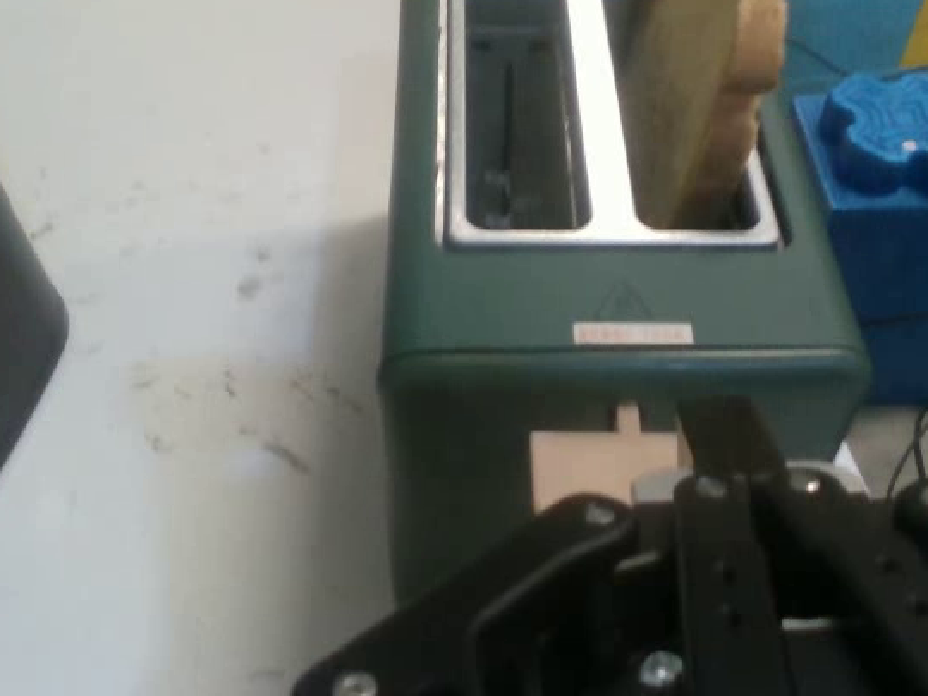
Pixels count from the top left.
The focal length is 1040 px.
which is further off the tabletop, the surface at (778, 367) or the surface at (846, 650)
The surface at (846, 650) is higher.
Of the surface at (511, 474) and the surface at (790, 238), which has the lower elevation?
It's the surface at (511, 474).
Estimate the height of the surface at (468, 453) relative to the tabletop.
It's 12 cm up.
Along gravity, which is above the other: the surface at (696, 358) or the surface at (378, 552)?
The surface at (696, 358) is higher.
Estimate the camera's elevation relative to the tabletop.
It's 36 cm up.
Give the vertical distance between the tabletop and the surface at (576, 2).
Its height is 16 cm.
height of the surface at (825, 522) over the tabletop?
Its height is 24 cm.
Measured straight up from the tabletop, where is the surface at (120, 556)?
Its height is 0 cm.
